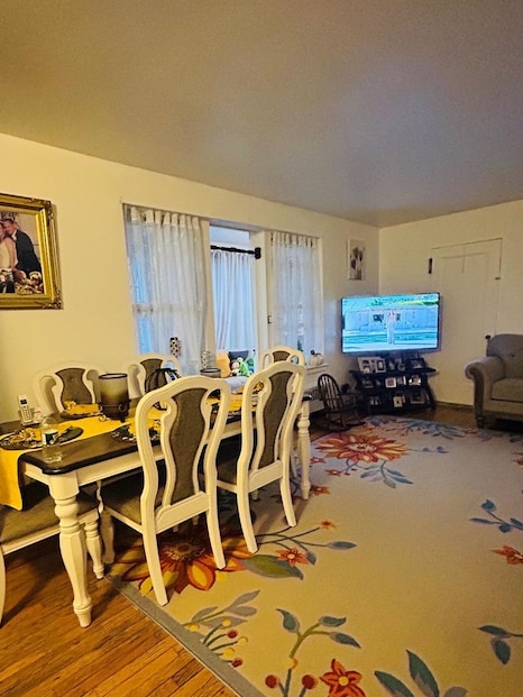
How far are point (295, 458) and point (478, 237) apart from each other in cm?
373

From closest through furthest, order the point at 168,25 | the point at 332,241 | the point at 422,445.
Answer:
the point at 168,25, the point at 422,445, the point at 332,241

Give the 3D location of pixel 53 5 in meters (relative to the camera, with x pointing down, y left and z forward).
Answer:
(-1.27, 0.78, 1.56)

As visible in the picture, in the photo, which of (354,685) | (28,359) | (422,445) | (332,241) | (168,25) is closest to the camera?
(354,685)

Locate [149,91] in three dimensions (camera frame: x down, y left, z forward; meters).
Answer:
(-1.33, 0.59, 2.17)

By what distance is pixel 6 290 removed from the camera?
2532mm

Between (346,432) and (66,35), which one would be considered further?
(346,432)

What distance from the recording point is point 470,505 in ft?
8.38

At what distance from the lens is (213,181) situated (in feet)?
11.9

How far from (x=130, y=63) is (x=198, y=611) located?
2.53 meters

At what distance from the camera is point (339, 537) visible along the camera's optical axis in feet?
7.28

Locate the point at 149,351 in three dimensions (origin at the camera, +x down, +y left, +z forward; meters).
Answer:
(0.05, 0.96, 3.33)

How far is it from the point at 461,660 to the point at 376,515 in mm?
1062

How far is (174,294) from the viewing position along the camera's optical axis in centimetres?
347

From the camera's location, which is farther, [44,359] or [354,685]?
[44,359]

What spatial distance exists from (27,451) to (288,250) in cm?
357

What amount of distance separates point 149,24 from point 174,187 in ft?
5.88

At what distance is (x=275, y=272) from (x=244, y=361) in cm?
108

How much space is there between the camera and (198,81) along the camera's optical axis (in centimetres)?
210

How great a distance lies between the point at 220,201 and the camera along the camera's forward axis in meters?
3.82

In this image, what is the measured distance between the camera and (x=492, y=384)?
4.18m

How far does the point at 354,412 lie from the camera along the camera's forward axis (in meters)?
5.05
